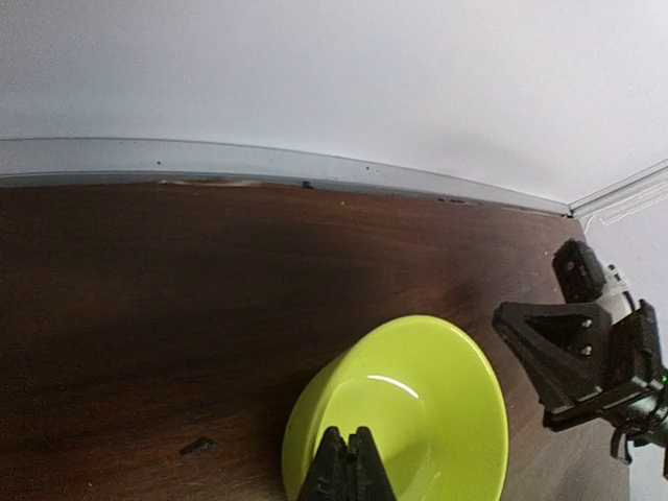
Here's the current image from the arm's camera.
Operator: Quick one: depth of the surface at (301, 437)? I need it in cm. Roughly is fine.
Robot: 10 centimetres
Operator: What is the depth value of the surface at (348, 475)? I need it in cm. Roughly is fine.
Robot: 7 centimetres
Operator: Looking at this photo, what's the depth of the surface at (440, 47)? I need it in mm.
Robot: 151 millimetres
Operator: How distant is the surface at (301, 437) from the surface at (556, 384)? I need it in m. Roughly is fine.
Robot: 0.16 metres
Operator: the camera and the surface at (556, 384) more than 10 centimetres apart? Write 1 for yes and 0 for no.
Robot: 1
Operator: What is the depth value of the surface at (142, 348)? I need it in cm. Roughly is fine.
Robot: 12 centimetres
